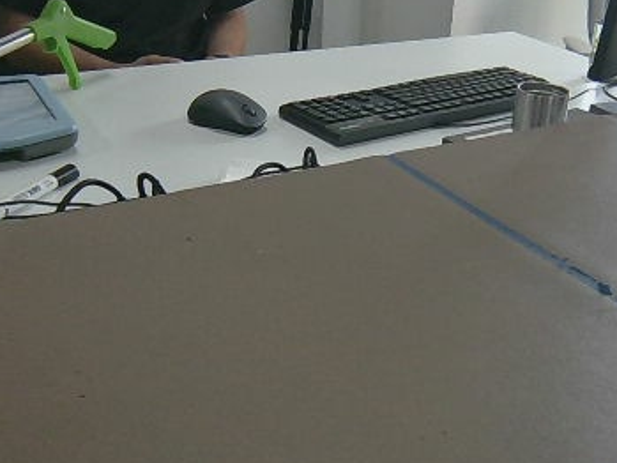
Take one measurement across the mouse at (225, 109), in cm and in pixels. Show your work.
Actual size: about 9.5 cm
Opposite edges: (191, 103), (265, 117)
Size in the image = sqrt((265 - 191)^2 + (117 - 103)^2) = 75 px
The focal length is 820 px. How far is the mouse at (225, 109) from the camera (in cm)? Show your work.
Distance from the camera = focal length * actual size / size in the image = 820 * 9.5 / 75 = 103.9 cm
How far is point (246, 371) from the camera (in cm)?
43.8
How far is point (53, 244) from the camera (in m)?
0.544
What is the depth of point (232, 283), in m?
0.518
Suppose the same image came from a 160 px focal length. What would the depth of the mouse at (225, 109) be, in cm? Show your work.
Distance from the camera = focal length * actual size / size in the image = 160 * 9.5 / 75 = 20.3 cm
